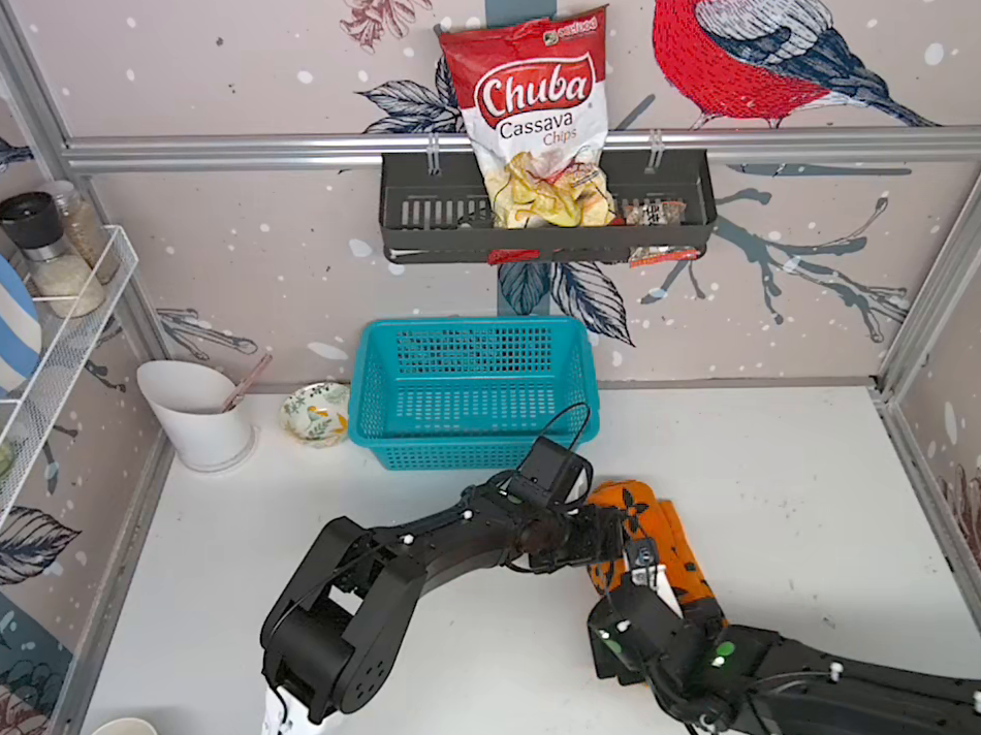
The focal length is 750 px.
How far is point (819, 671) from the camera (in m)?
0.57
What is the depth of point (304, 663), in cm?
57.3
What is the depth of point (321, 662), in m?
0.56
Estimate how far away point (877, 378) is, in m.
1.27
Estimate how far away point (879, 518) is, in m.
1.07
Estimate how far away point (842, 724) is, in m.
0.54
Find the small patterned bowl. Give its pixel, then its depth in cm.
(318, 415), 118.7 cm
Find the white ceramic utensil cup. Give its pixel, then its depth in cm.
(199, 407), 110.8 cm
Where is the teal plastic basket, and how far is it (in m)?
(426, 393), 1.235 m
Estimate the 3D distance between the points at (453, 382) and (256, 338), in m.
0.33
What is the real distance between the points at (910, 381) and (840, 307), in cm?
18.1
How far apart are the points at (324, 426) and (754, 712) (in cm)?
78.8
